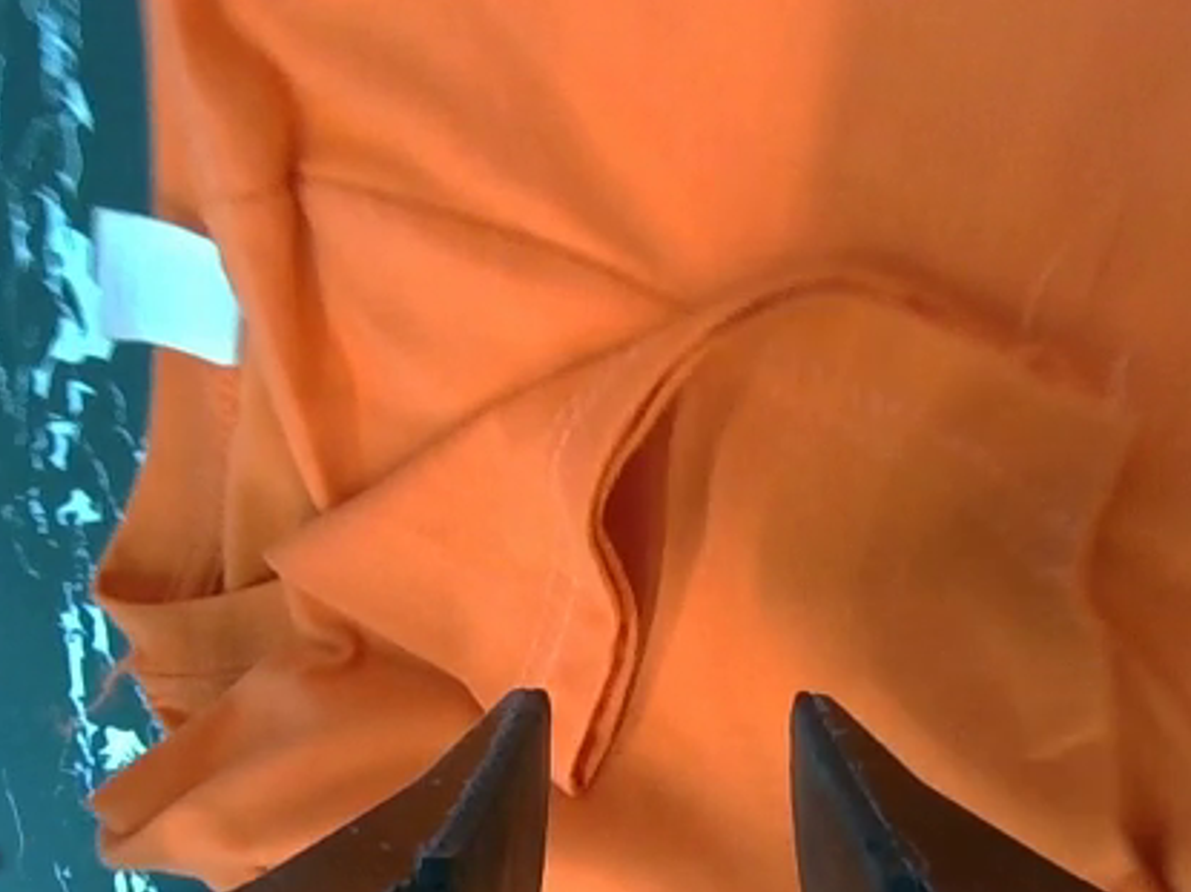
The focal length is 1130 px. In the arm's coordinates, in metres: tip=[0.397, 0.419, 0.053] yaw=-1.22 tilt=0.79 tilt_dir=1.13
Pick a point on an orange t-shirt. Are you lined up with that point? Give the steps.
Orange t-shirt: at (997, 308)
Spot straight below the gripper: (772, 649)
Error right in the image ≈ 0.028 m
Error up in the image ≈ 0.051 m
Image right, in the arm's axes = (cos(yaw), sin(yaw)) = (cos(-1.22), sin(-1.22)) = (0.344, -0.939)
Image up, in the arm's axes = (-sin(yaw), cos(yaw)) = (0.939, 0.344)
Move = error right · image right + error up · image up = 0.028 · (0.344, -0.939) + 0.051 · (0.939, 0.344) = (0.058, -0.009) m
New position = tip + move = (0.397, 0.419) + (0.058, -0.009) = (0.455, 0.410) m
Distance to move = √(0.058² + (-0.009)²) = 0.059 m
Lined up (within 0.02 m)? 0.059 ≥ 0.02, so no
